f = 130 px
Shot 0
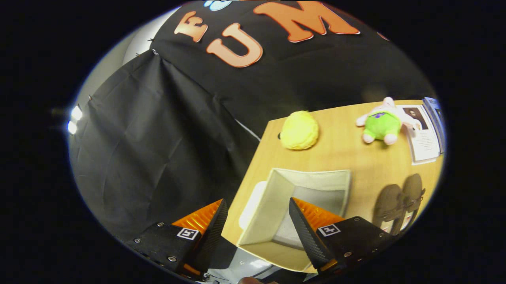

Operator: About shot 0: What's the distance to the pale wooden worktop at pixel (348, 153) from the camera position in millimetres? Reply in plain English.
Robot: The depth of the pale wooden worktop at pixel (348, 153) is 349 mm.
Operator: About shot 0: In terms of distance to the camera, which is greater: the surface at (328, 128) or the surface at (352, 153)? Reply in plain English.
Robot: Between the surface at (352, 153) and the surface at (328, 128), the one that lies farther from the camera is the surface at (328, 128).
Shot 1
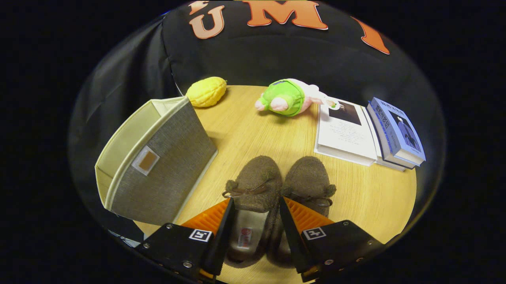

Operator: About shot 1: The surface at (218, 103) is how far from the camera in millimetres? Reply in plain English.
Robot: In camera coordinates, the surface at (218, 103) has a depth of 470 mm.
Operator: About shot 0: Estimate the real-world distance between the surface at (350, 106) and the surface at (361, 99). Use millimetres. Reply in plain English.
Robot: As the crow flies, the surface at (350, 106) to the surface at (361, 99) is 91 mm.
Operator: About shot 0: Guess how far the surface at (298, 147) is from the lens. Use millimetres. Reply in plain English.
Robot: The surface at (298, 147) appears at a camera distance of 445 mm.
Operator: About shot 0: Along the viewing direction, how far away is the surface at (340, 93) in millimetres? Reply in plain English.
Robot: Along the camera's viewing axis, the surface at (340, 93) is 463 mm out.
